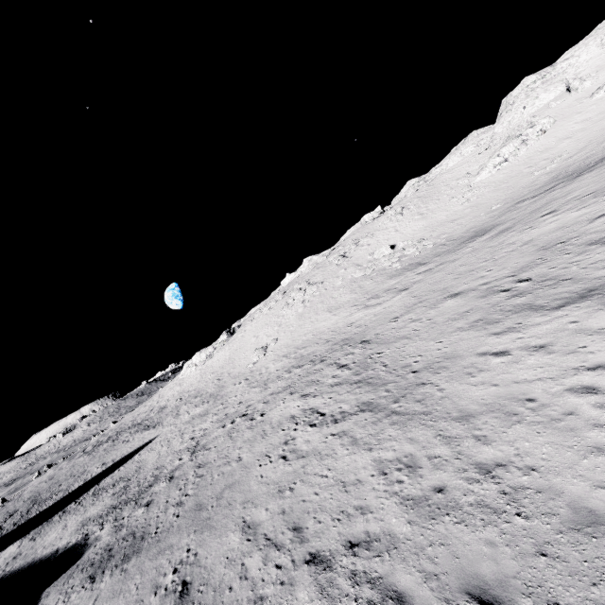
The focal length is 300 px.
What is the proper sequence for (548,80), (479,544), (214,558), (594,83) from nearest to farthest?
(479,544), (214,558), (594,83), (548,80)

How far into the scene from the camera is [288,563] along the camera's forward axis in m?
8.60

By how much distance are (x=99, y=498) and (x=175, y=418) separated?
11.8 meters

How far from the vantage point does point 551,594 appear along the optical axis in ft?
17.4

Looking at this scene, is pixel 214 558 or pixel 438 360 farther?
pixel 438 360

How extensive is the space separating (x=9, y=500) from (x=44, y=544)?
28.1m

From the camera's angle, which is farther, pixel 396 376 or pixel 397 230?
pixel 397 230

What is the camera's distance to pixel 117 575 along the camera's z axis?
12469 millimetres

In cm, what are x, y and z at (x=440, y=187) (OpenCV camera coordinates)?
(2303, -1910, 5031)

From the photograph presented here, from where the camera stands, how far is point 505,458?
8086mm

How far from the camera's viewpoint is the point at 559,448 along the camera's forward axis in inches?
298

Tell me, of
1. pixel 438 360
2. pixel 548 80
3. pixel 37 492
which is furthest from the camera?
pixel 548 80

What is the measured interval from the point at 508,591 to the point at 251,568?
6907 millimetres

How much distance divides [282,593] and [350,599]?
206 cm

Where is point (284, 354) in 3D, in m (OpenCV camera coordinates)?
(-2.07, 5.89, 33.94)

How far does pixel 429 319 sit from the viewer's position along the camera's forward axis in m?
18.4

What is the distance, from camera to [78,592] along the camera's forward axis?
12.9m

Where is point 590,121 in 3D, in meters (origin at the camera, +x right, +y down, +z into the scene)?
(34.43, -21.66, 36.19)

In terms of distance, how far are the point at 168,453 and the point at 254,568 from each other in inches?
829

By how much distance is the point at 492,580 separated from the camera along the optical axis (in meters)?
5.91

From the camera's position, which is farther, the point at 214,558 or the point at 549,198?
the point at 549,198

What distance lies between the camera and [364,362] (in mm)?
18375

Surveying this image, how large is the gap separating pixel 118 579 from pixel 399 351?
52.7ft
